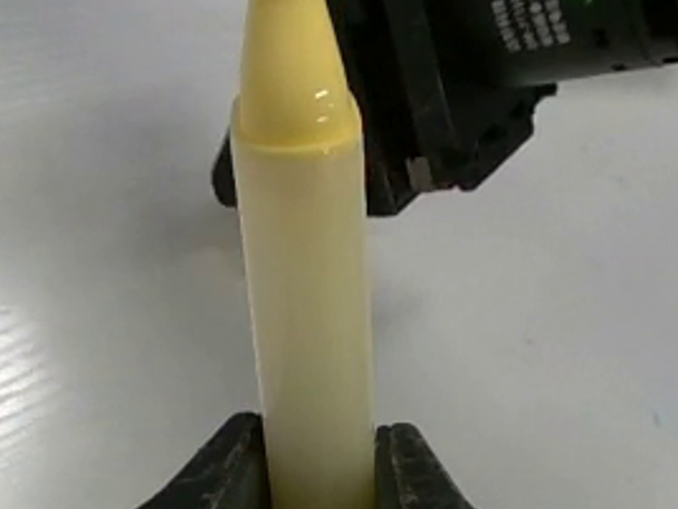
Okay, the uncapped yellow marker located at (302, 216) versus pixel (621, 1): which one's closer to the camera? Answer: The uncapped yellow marker located at (302, 216).
Say the depth of pixel (122, 69). Write numbers in words. Answer: Three hundred fifty-nine millimetres.
please estimate depth for pixel (16, 310)
Write numbers in words. Answer: Two hundred ninety-one millimetres.
Say the depth of pixel (383, 497). Write numbers in words. Answer: One hundred six millimetres.
Work out how far pixel (431, 100) is from the camera's viewpoint. Write numbers in words. Answer: Two hundred fifty-one millimetres.
Which one is more in the foreground, pixel (598, 100) or pixel (180, 135)? Answer: Pixel (180, 135).
